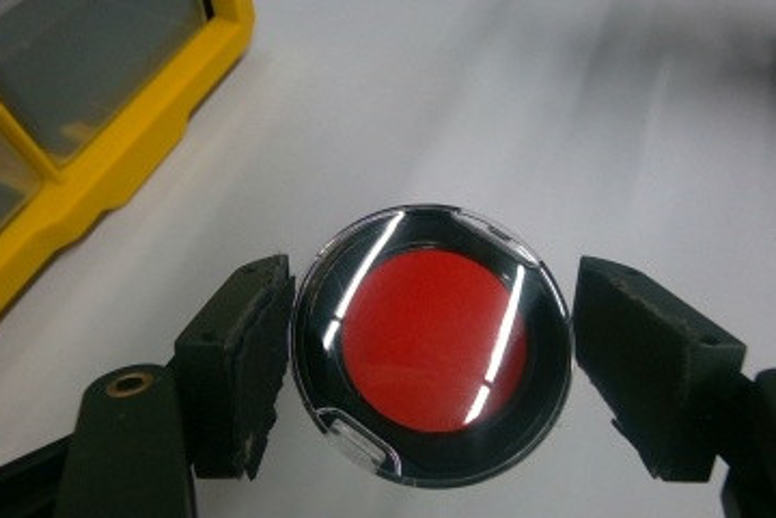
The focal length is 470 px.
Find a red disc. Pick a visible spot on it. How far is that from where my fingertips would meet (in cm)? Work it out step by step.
Where the fingertips would meet: pixel (432, 290), depth: about 11.4 cm
Red disc: pixel (434, 365), depth: about 8.2 cm
Forward = object depth - fingertip depth = 8.2 - 11.4 = -3.2 cm
Right of the fingertips: about -0.2 cm
Down from the fingertips: about 1.1 cm
Straight-line distance = sqrt(forward^2 + right^2 + down^2) = sqrt((-3.2)^2 + (-0.2)^2 + 1.1^2) = 3.4 cm
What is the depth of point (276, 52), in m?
0.275
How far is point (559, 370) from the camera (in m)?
0.083
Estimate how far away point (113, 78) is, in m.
0.201
